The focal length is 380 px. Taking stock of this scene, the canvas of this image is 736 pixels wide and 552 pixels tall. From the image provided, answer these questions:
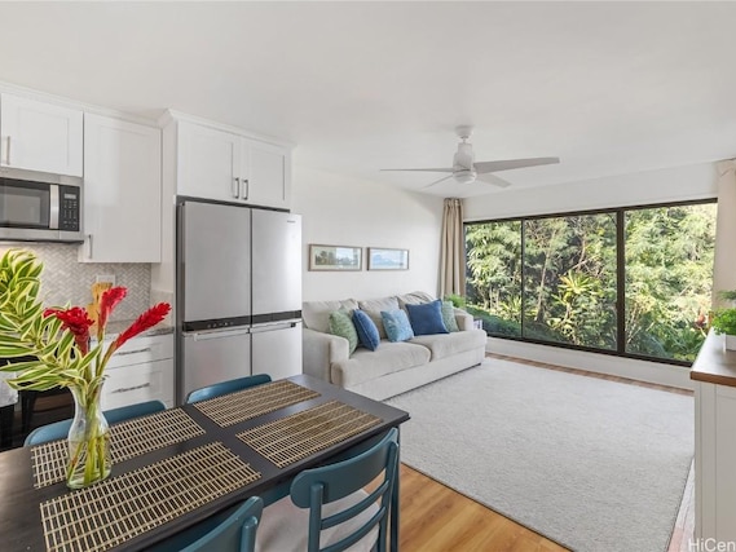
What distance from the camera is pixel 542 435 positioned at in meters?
3.00

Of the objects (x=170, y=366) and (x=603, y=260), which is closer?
(x=170, y=366)

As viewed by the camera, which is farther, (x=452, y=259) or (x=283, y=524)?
(x=452, y=259)

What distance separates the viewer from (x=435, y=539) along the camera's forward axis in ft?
6.28

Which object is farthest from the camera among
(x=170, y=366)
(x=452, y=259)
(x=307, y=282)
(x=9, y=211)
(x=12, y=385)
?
(x=452, y=259)

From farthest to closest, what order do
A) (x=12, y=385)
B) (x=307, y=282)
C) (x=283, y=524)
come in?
1. (x=307, y=282)
2. (x=283, y=524)
3. (x=12, y=385)

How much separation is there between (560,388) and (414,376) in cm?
164

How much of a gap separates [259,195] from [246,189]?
0.13 m

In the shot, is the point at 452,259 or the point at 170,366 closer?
the point at 170,366

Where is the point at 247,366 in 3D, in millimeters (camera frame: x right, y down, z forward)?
(-982, 743, 3131)

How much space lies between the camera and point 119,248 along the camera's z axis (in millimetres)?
2887

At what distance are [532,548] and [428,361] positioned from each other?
7.79ft

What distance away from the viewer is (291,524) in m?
1.32

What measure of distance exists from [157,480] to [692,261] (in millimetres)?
5280

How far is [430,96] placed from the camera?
252 cm

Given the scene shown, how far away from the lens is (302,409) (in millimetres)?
1608

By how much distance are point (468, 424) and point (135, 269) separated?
123 inches

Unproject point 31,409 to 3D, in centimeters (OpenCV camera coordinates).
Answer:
(-194, 77, 225)

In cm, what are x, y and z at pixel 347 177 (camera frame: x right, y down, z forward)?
(-26, -126, 486)

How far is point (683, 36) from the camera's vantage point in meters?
1.83

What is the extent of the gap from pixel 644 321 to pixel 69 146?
589 cm

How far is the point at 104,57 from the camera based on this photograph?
2133mm

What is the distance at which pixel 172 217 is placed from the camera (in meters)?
2.88
